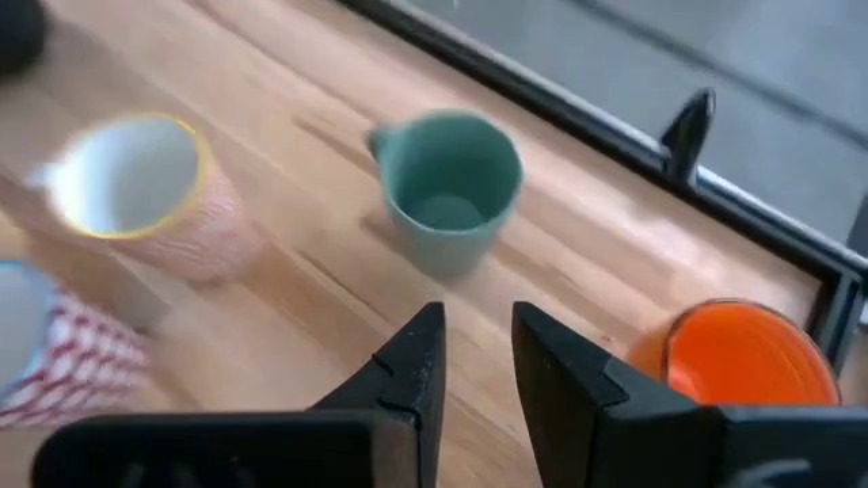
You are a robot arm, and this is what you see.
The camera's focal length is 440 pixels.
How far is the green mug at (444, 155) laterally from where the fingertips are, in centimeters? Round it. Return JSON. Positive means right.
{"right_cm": -1}

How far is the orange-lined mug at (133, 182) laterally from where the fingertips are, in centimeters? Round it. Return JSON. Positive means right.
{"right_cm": -20}

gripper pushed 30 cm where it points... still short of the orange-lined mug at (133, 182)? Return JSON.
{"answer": false}

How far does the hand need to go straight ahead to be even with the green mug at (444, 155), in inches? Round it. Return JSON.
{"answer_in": 9}

